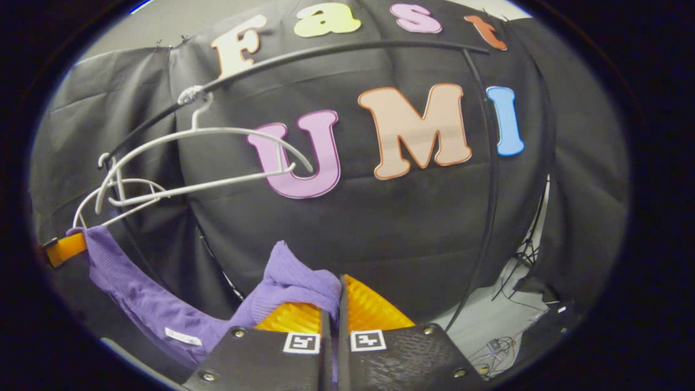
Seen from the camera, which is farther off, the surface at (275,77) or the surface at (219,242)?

the surface at (219,242)

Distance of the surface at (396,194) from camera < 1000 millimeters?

yes

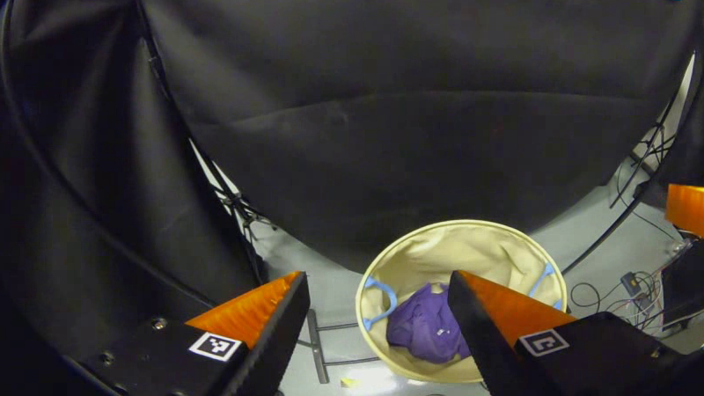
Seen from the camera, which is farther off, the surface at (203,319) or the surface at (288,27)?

the surface at (288,27)

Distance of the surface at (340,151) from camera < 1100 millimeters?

yes

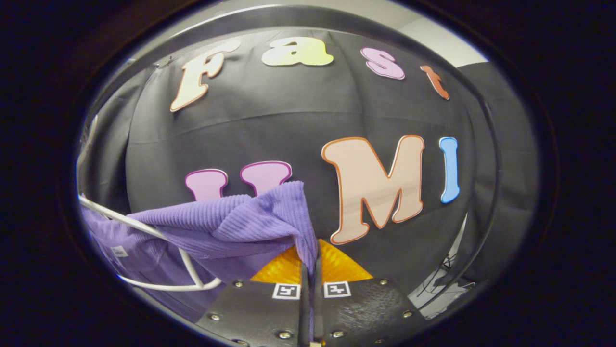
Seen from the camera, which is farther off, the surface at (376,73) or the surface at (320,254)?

the surface at (376,73)

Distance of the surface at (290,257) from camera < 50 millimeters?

no

